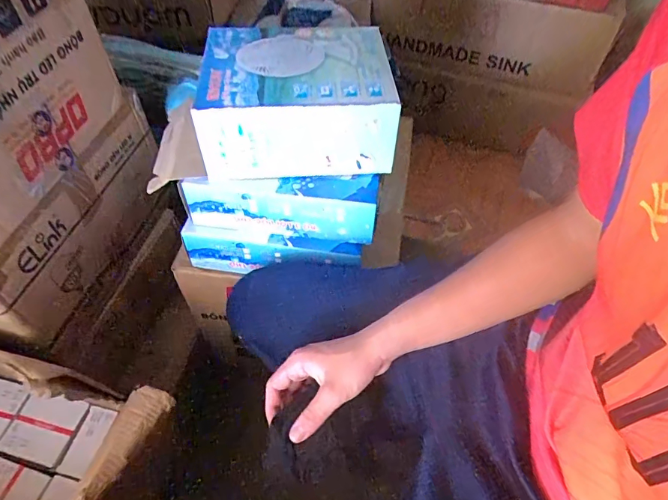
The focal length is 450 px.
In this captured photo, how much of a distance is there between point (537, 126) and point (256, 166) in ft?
3.88

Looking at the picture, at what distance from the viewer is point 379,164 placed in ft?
2.02

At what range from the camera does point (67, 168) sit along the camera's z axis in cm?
60.9

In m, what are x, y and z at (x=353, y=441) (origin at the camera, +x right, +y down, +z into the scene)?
(0.021, 0.207, 0.485)

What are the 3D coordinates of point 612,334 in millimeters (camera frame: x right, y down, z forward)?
(212, 64, 343)

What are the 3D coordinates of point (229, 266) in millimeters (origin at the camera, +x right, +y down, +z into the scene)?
(-165, 25, 704)

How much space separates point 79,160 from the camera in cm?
63.3

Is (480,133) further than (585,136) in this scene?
Yes

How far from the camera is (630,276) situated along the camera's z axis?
321 mm

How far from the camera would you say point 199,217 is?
0.65 meters

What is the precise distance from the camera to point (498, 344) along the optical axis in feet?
1.60

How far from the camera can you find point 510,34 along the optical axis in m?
1.45

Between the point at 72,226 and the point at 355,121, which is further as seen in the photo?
the point at 72,226

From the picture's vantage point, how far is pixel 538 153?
4.712ft

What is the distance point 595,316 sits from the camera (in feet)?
1.21

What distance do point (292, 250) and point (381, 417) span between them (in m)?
0.26

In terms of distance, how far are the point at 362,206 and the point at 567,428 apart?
0.34 m

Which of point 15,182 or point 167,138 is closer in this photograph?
point 15,182

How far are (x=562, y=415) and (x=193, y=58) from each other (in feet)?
2.88

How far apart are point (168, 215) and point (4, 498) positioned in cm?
54.8

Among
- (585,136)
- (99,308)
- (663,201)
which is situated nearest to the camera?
(663,201)

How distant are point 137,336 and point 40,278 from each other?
18.4 cm

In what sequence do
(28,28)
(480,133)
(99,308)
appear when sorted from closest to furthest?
1. (28,28)
2. (99,308)
3. (480,133)
